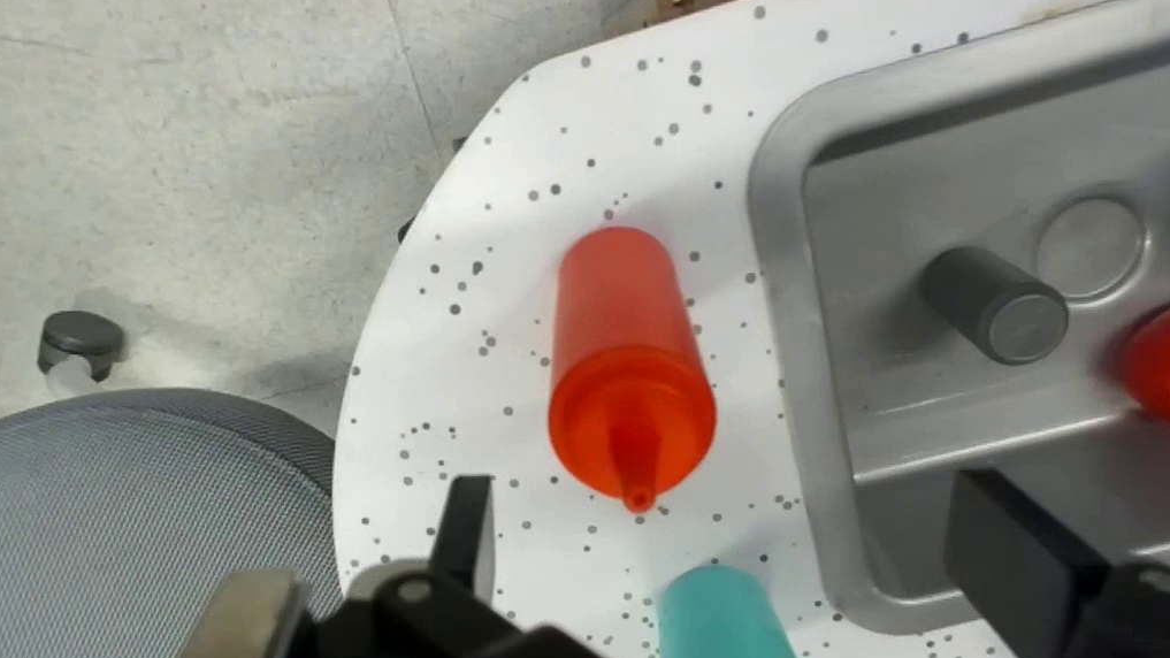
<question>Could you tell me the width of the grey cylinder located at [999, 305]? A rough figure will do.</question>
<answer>3 centimeters</answer>
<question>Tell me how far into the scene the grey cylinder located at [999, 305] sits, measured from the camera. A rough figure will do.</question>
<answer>26 centimeters</answer>
